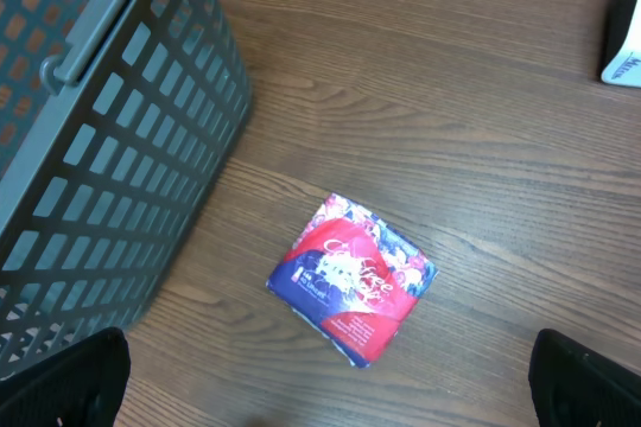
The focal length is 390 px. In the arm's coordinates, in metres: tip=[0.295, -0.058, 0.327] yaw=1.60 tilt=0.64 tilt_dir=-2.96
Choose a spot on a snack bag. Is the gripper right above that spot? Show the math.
Snack bag: at (351, 278)
Going straight down, the gripper lands at: (354, 299)
Gap right in the image ≈ -0.002 m
Gap up in the image ≈ 0.021 m
Image right, in the arm's axes = (cos(yaw), sin(yaw)) = (cos(1.60), sin(1.60)) = (-0.029, 1.000)
Image up, in the arm's axes = (-sin(yaw), cos(yaw)) = (-1.000, -0.029)
Move = gap right × image right + gap up × image up = -0.002 × (-0.029, 1.000) + 0.021 × (-1.000, -0.029) = (-0.021, -0.003) m
Goal = tip + move = (0.295, -0.058) + (-0.021, -0.003) = (0.274, -0.061) m
Distance to move = √((-0.021)² + (-0.003)²) = 0.021 m
Lined up (within 0.02 m)? 0.021 ≥ 0.02, so no
